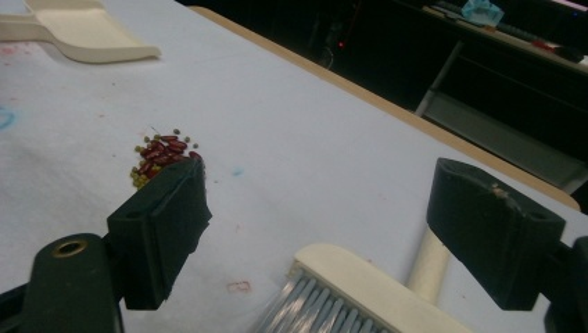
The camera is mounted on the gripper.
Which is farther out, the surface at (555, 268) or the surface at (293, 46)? The surface at (293, 46).
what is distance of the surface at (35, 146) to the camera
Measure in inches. 9.1 inches.
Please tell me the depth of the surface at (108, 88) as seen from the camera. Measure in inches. 12.3 inches.
